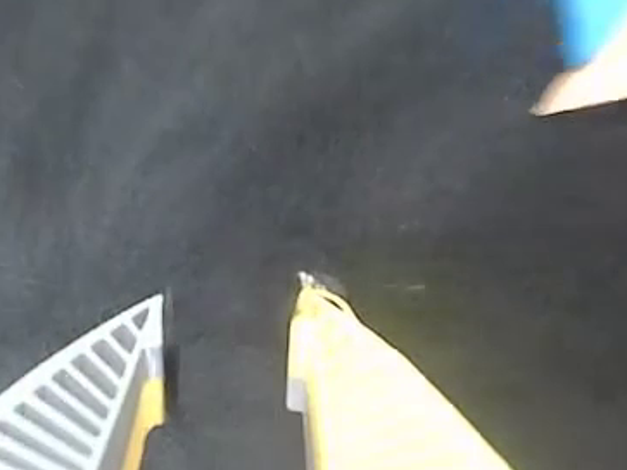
Operator: I'm trying to tell which is farther from the camera, the spot at column 71, row 88 or the spot at column 501, row 303.
Robot: the spot at column 501, row 303
Operator: I'm trying to tell which is farther from the camera, the spot at column 470, row 116 or the spot at column 139, row 325.
Robot: the spot at column 470, row 116
Operator: I'm trying to tell which is farther from the camera, the spot at column 475, row 330 or the spot at column 111, row 83.
Robot: the spot at column 475, row 330
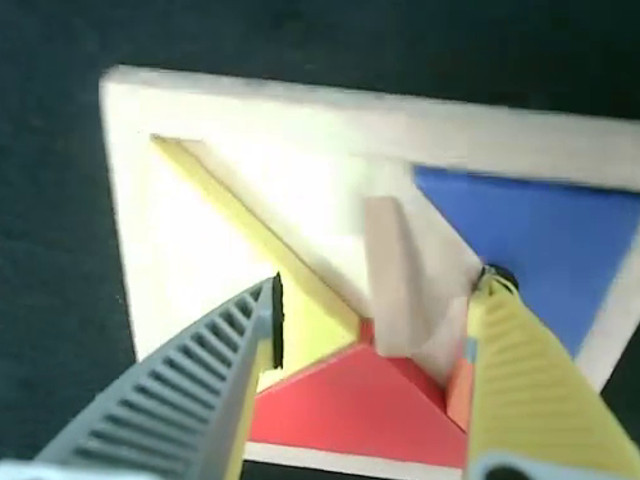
Operator: I'm trying to tell which is farther from the camera, the yellow triangle near column 300, row 293 or the spot at column 261, row 65.
Robot: the yellow triangle near column 300, row 293
Operator: I'm trying to tell which is farther from the camera, the square wooden tray near column 401, row 119 or the red triangle near column 350, row 405.
Robot: the red triangle
